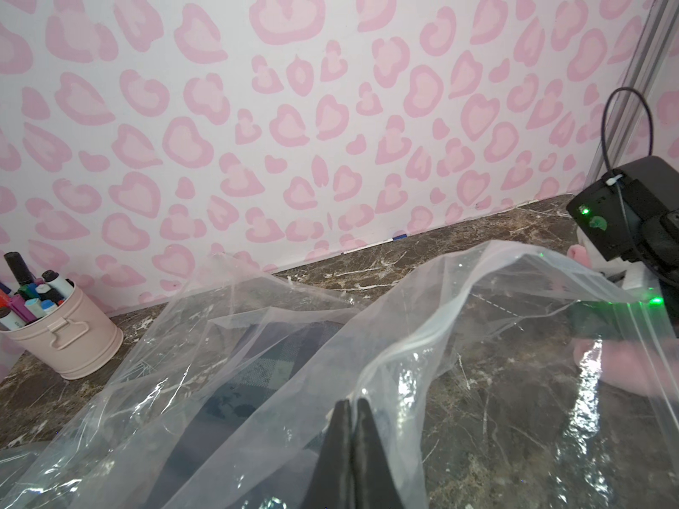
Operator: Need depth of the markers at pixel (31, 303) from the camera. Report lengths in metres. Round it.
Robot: ~0.40 m
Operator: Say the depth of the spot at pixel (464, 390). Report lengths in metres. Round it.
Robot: ~0.34 m
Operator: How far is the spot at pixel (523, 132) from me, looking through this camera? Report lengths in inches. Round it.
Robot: ~21 in
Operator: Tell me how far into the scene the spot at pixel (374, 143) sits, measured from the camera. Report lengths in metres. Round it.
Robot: ~0.50 m
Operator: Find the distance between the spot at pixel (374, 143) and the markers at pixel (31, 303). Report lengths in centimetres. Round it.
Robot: ~54 cm
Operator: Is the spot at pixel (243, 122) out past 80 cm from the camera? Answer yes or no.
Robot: no
